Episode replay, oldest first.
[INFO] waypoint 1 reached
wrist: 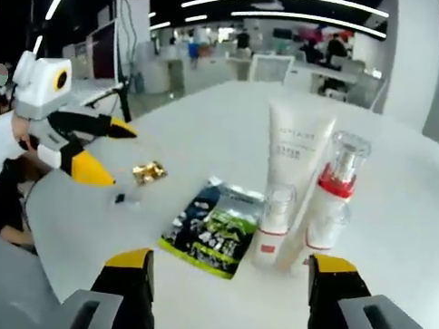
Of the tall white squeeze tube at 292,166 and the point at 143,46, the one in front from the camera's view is the tall white squeeze tube at 292,166.
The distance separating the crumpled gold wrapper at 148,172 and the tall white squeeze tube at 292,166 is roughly 30.1 cm.
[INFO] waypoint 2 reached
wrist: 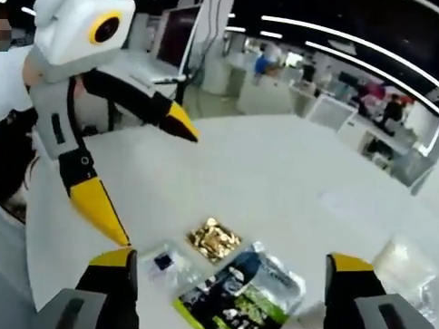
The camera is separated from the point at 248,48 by 354.3 cm.
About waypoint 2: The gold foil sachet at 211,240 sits 27.0 cm from the camera.
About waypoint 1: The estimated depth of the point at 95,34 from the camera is 51.7 cm.
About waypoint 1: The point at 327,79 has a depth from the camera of 204.2 cm.
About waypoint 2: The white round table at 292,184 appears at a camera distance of 43.5 cm.
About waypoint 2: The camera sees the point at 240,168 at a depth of 44.7 cm.
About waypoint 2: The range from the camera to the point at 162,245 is 24.5 cm.
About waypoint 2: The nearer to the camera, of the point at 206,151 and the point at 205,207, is the point at 205,207.
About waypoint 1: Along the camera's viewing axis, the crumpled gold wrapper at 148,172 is 38.0 cm out.
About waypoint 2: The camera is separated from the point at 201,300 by 18.8 cm.
